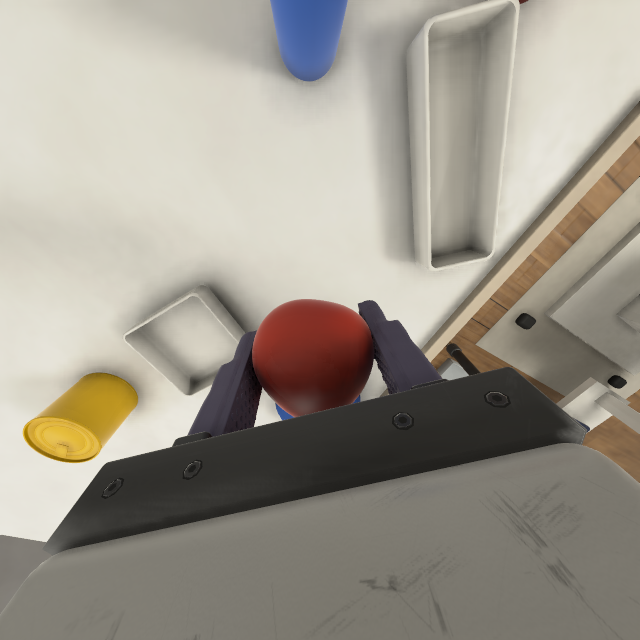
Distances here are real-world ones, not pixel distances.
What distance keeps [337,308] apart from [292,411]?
49mm

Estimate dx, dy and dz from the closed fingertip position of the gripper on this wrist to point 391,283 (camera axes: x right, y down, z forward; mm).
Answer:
(106, -58, 203)

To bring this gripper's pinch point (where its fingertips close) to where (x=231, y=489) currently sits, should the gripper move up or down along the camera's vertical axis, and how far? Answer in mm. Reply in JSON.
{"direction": "down", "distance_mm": 29}

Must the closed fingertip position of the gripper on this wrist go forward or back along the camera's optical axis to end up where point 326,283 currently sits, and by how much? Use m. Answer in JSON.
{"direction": "forward", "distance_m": 0.199}

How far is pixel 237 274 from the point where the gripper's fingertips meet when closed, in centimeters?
22.5

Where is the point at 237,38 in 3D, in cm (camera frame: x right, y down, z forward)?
(-7.8, -26.5, 23.7)

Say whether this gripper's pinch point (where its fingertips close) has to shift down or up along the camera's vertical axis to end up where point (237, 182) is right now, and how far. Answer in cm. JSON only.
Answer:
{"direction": "up", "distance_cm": 16.5}

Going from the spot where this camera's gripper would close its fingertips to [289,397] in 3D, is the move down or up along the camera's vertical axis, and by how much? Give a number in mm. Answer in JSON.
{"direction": "down", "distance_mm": 26}

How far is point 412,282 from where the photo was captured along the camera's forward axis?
357mm

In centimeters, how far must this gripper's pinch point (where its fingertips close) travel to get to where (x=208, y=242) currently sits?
23.9

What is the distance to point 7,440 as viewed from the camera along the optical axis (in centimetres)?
45.5

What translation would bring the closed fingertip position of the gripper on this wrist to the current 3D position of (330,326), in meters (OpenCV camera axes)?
(0.009, -0.004, -0.050)

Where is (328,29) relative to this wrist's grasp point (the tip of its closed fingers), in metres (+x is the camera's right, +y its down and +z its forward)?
(0.011, -0.210, 0.024)

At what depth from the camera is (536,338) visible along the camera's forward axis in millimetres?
1537

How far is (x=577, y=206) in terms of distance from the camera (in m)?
1.204

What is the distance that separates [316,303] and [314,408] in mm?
45

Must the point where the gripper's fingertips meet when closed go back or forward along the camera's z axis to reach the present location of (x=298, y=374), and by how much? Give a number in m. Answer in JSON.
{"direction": "back", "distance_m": 0.052}

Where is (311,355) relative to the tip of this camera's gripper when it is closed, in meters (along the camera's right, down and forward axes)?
(0.002, 0.008, -0.053)

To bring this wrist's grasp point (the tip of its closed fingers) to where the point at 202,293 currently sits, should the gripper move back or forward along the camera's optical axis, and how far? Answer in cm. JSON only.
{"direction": "forward", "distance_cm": 16.9}

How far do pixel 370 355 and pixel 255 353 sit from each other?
0.172 feet
